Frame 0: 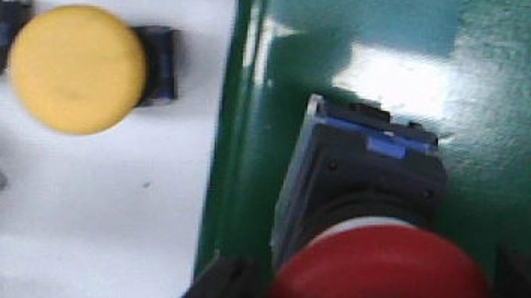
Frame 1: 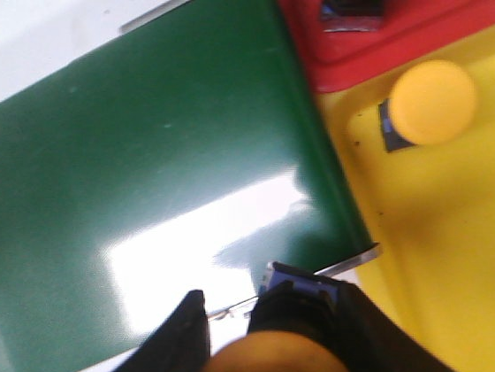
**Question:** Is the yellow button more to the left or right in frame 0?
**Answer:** left

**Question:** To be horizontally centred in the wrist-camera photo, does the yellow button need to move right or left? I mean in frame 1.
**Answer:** left

